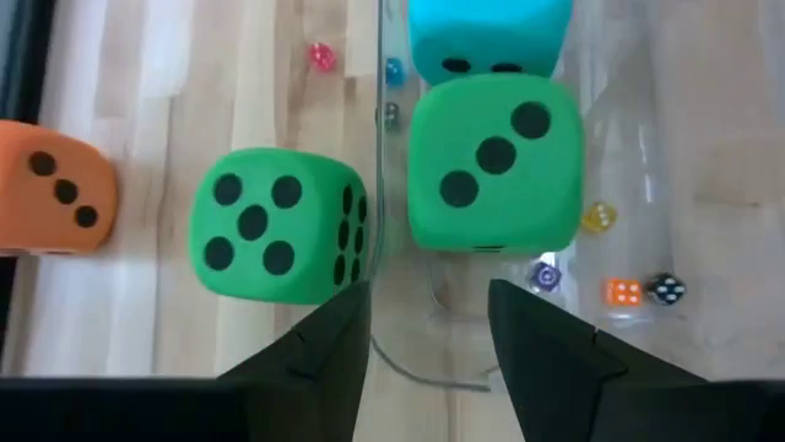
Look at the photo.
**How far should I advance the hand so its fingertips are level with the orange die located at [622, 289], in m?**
0.108 metres.

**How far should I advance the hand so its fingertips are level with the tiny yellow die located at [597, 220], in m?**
0.120 metres.

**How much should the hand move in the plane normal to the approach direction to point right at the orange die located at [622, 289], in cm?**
12.2 centimetres right; 5.9 centimetres down.

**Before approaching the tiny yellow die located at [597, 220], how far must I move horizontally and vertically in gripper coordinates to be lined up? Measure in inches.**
4.2 inches right; 0.8 inches down.

